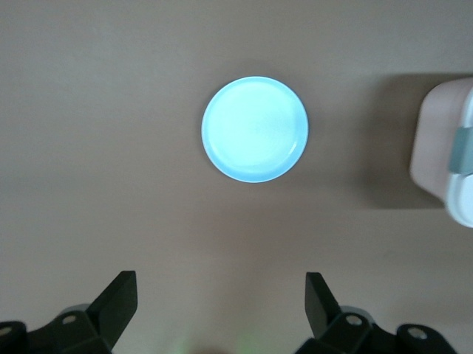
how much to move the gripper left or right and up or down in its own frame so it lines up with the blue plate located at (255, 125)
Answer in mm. In the gripper frame, pointing the fingers straight at the blue plate located at (255, 125) calls for a shift of 39 mm right and 129 mm up.
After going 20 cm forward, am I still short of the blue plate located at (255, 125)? Yes
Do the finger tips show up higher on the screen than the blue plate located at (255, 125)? No.
